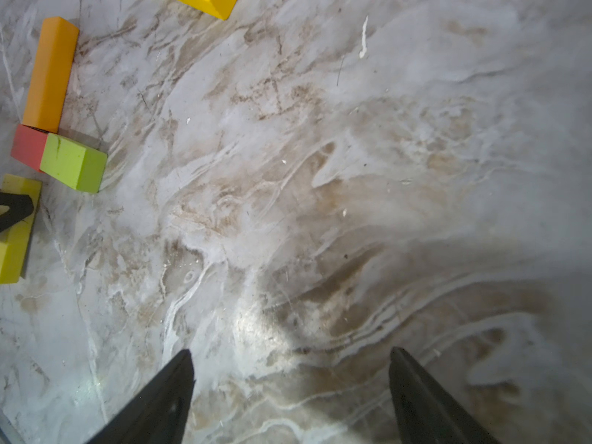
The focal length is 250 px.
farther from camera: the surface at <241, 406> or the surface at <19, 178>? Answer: the surface at <19, 178>
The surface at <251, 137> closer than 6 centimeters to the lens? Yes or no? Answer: no
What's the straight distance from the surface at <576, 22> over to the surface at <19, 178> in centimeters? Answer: 36.8 centimeters
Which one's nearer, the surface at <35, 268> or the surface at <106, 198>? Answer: the surface at <106, 198>
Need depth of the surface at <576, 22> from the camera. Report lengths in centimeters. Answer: 8.7 centimeters
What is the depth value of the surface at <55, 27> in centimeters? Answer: 20.7 centimeters
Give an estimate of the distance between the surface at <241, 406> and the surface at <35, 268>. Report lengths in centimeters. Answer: 23.3 centimeters
